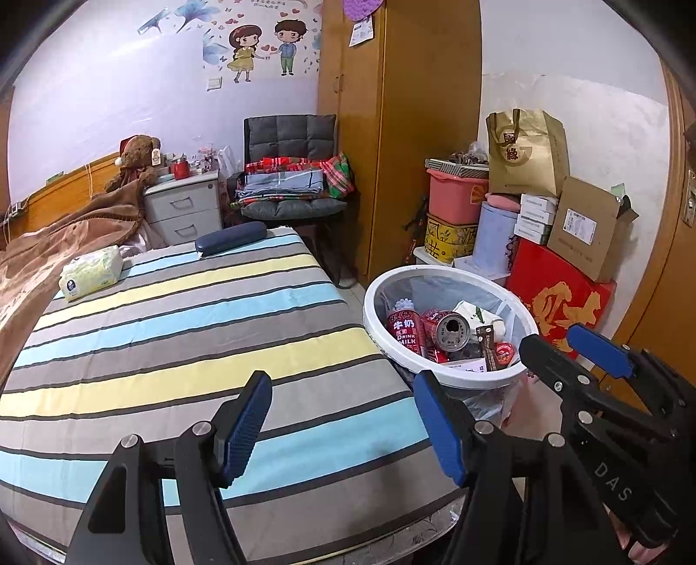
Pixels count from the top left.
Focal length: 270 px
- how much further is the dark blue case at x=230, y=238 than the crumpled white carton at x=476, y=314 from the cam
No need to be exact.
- 77 mm farther.
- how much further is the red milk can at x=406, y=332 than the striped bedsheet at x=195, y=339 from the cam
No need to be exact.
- 57 mm farther.
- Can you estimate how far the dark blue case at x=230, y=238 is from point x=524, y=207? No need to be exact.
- Roughly 872 mm.
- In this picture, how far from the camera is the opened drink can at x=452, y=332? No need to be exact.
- Somewhere near 303 mm.
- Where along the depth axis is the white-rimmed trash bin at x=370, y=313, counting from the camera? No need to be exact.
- It's roughly 301 mm from the lens.
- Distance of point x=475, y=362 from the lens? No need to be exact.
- Point x=475, y=362 sits about 284 mm away.
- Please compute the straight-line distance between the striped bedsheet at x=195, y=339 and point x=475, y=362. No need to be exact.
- roughly 321 mm
